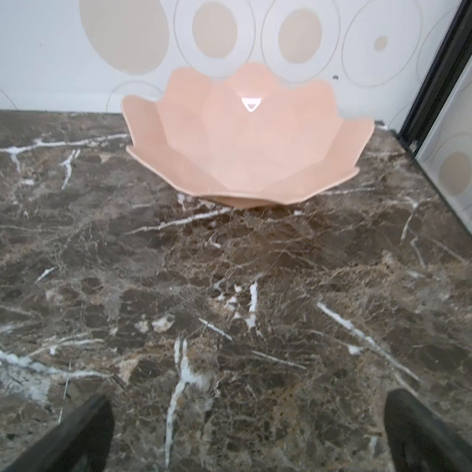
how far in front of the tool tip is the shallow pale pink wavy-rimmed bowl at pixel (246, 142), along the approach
0.312m

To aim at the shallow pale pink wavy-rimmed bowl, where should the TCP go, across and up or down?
0.001m left / 0.036m up

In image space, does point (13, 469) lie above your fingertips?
no

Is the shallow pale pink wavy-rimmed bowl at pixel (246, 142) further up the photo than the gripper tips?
yes

